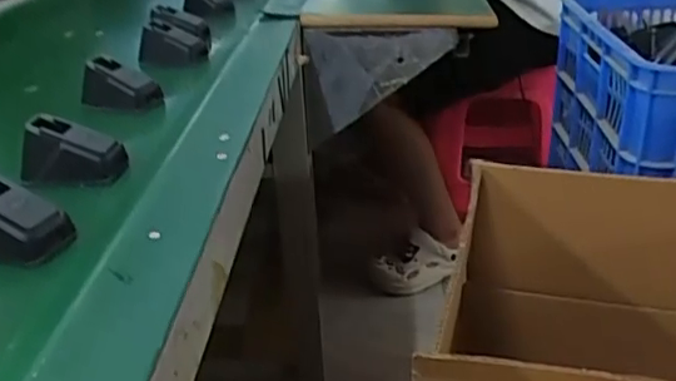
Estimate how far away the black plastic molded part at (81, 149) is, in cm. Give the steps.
Endpoints: (22, 151), (127, 154)
Real size ≈ 7.6 cm
Size in the image = sqrt((127 - 22)^2 + (154 - 151)^2) = 105 px
Focal length ≈ 700 px
Depth = focal length * real size / size in the image = 700 * 7.6 / 105 = 50.7 cm
